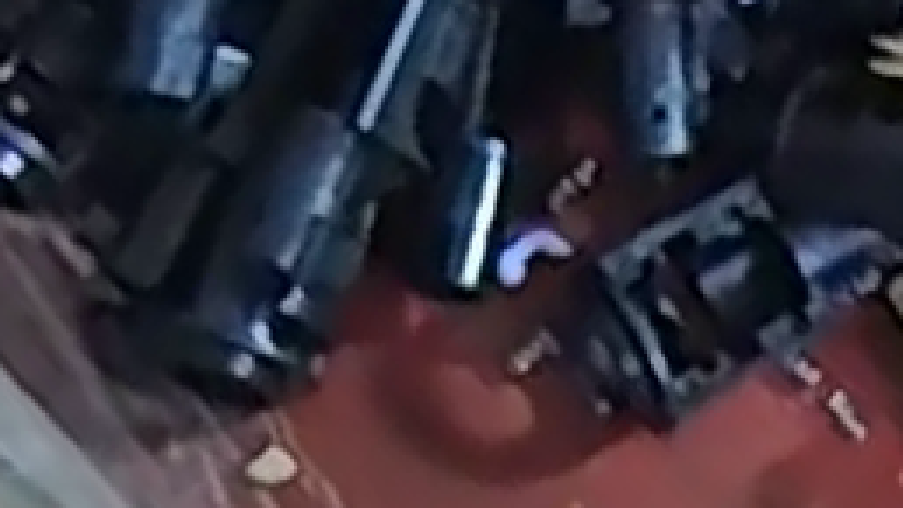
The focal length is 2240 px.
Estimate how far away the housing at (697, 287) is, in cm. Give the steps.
Endpoints: (588, 371), (789, 246)
Real size ≈ 3.4 cm
Size in the image = √((789 - 588)² + (371 - 246)²) = 237 px
Depth = focal length · real size / size in the image = 2240 · 3.4 / 237 = 32.1 cm
